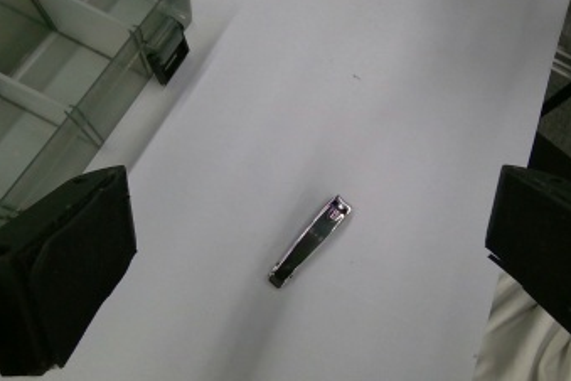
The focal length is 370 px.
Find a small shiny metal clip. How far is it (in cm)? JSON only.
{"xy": [336, 209], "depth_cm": 19.1}
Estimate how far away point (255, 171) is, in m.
0.202
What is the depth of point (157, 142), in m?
0.199
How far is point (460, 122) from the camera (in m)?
0.231
